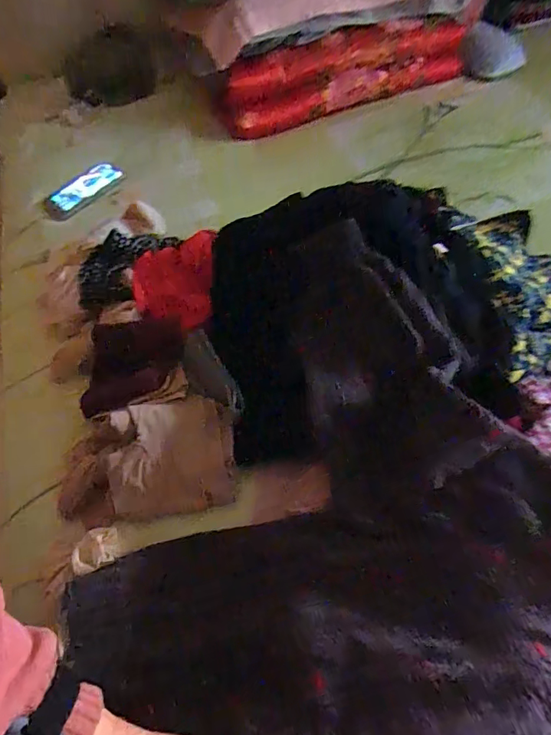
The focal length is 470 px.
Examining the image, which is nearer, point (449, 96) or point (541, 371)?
point (541, 371)

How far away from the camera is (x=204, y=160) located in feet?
3.363

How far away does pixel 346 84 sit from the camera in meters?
1.082

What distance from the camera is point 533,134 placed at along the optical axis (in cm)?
94.0

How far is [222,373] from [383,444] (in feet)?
0.707

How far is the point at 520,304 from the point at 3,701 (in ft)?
2.088

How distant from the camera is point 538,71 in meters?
1.008

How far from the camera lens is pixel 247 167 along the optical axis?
1090 mm

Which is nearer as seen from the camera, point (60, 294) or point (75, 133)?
point (60, 294)

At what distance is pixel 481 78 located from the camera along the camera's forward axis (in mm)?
1088

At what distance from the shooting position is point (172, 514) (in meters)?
0.557

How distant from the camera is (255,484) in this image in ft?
1.827

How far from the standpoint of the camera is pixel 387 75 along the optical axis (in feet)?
3.652

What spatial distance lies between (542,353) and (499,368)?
0.094m

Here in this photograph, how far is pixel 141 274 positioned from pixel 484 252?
49.2 cm

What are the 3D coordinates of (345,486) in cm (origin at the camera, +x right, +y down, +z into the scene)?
(7.7, 13.2, 51.8)

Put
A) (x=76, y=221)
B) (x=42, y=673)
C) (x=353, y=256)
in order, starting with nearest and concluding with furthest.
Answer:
(x=42, y=673)
(x=353, y=256)
(x=76, y=221)

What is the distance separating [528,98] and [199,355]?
905 mm

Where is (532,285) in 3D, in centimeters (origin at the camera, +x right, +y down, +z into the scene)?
(35.2, -11.2, 64.1)

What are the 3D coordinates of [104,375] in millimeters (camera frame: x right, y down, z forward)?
(-247, 11, 674)

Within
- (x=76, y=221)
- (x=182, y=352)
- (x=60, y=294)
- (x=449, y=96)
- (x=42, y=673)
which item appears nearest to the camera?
(x=42, y=673)

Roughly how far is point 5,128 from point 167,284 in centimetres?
52.4
